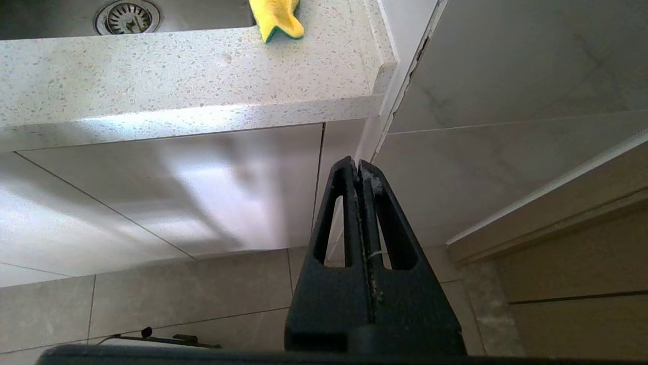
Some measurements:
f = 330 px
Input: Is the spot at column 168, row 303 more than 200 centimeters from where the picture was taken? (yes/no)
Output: No.
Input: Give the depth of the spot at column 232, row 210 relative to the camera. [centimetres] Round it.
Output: Roughly 68 centimeters.
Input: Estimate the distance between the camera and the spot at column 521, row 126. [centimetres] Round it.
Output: Roughly 41 centimeters.
